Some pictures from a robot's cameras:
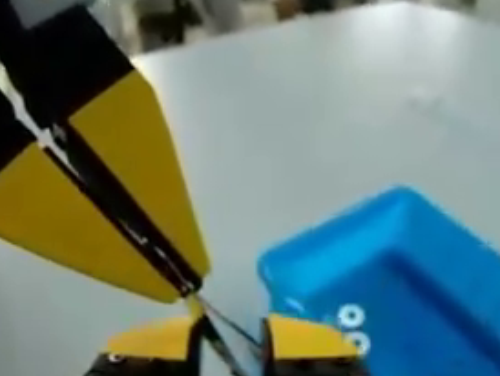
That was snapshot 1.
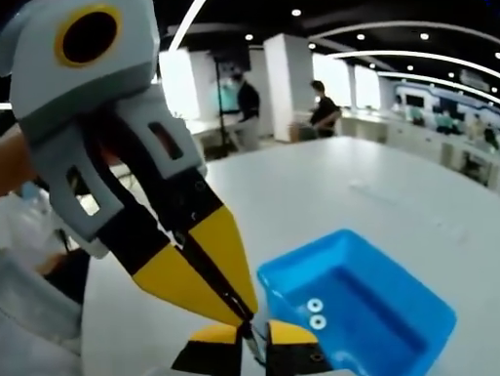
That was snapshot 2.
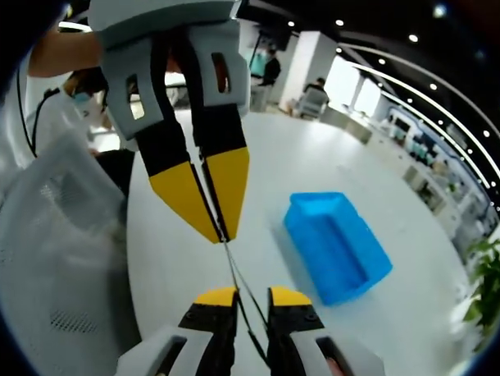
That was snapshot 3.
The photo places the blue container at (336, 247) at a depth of 26.5 cm.
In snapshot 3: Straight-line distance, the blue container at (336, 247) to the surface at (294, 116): 271.8 cm.
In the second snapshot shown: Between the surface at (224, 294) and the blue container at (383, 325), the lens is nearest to the surface at (224, 294).
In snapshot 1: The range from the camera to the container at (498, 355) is 19.8 cm.
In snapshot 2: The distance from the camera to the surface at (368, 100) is 437.4 cm.
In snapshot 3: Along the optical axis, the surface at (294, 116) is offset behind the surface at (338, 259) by 234.7 cm.
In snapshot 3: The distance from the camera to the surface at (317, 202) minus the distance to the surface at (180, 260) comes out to 10.3 cm.
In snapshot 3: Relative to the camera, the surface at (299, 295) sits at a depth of 8.2 cm.
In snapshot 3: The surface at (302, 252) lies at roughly 23.3 cm from the camera.
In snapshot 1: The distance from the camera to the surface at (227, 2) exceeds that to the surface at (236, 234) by 174.6 cm.
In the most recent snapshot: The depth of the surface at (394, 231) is 33.7 cm.
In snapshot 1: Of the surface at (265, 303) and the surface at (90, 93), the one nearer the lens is the surface at (90, 93).
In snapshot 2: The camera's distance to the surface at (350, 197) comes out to 40.9 cm.
